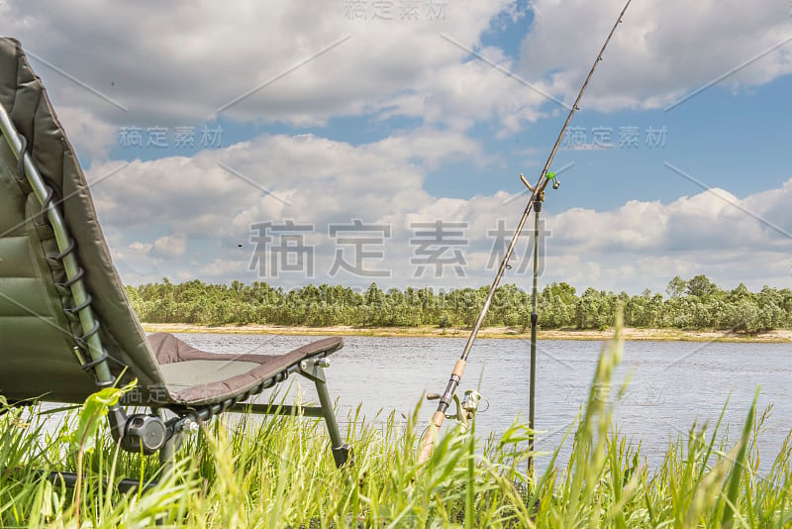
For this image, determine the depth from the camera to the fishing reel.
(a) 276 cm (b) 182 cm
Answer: b
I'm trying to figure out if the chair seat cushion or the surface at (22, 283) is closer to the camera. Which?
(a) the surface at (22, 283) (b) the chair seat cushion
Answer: a
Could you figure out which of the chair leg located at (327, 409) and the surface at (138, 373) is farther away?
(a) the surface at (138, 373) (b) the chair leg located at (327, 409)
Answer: b
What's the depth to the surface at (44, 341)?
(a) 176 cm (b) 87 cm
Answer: a
